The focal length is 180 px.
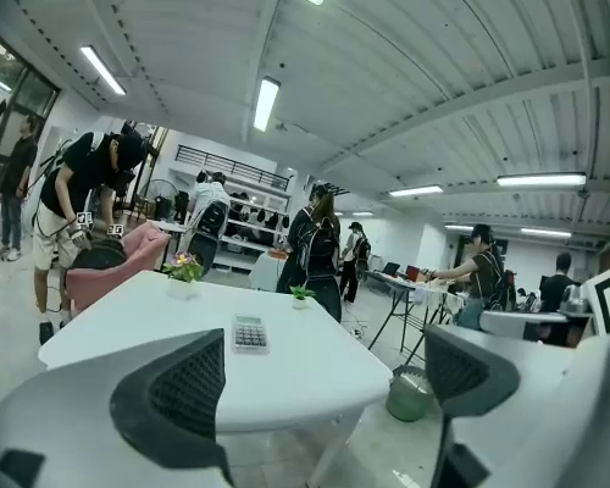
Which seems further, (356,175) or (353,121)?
(356,175)

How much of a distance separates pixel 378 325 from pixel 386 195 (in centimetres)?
347.2

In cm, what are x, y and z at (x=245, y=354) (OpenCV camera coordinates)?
(-14.8, 26.8, 41.0)

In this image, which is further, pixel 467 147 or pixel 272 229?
pixel 272 229

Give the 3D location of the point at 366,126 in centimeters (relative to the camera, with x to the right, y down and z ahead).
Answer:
(87.9, -175.5, 234.0)

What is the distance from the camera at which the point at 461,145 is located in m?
1.855

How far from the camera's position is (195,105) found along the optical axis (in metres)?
2.793

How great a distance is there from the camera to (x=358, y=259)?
340.5 cm

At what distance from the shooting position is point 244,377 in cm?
33.5

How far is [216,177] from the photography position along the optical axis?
2015mm

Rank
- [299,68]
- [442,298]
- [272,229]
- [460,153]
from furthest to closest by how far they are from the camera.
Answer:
[272,229] > [460,153] > [299,68] > [442,298]

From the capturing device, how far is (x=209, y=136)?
366.0 centimetres

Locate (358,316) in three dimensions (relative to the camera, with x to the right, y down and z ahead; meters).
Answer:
(0.880, 1.245, 2.934)

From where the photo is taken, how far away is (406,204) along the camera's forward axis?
475.1 cm

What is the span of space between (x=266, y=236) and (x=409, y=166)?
340.7 centimetres

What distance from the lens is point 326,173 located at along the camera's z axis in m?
4.517

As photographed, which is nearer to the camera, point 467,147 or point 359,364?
point 359,364

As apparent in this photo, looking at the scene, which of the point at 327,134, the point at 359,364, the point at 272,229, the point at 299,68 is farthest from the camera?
the point at 272,229

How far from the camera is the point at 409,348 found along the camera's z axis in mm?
2058

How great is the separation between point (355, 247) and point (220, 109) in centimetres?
363.1

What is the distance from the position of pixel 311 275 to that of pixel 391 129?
2288 millimetres

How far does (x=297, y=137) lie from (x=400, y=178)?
2420mm

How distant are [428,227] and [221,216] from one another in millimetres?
5104
